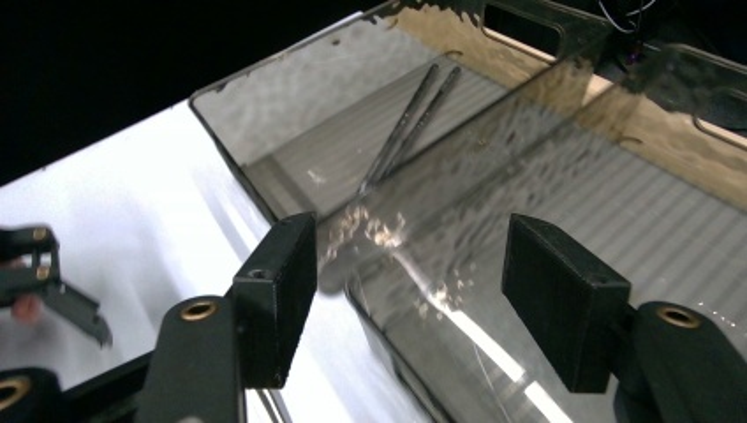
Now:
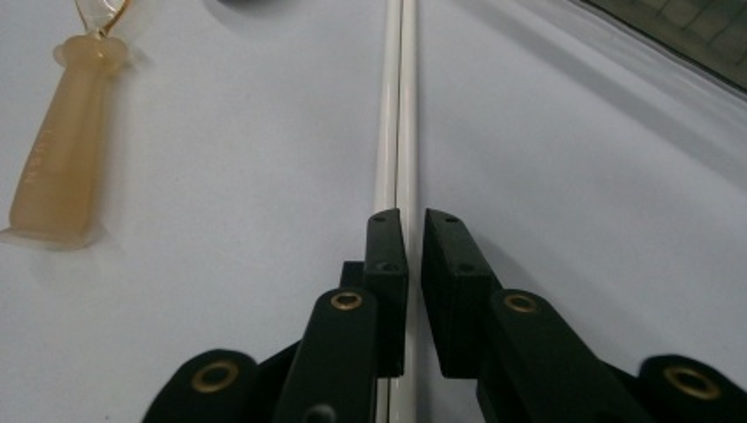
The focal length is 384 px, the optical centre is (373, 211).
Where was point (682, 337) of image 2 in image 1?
out of view
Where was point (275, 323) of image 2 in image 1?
out of view
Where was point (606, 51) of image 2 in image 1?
out of view
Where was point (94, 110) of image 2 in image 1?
out of view
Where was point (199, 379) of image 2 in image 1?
on the gripper
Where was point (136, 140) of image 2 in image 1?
out of view
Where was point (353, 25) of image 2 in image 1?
out of view
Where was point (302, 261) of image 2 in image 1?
out of view
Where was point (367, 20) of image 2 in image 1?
out of view
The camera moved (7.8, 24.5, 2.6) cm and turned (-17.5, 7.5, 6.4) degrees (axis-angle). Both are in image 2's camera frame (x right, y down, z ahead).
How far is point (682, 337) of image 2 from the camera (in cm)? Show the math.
In image 1: out of view, so can't triangulate
Estimated depth: about 10.9 cm
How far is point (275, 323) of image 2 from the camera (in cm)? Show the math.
In image 1: out of view, so can't triangulate
Estimated depth: about 11.3 cm
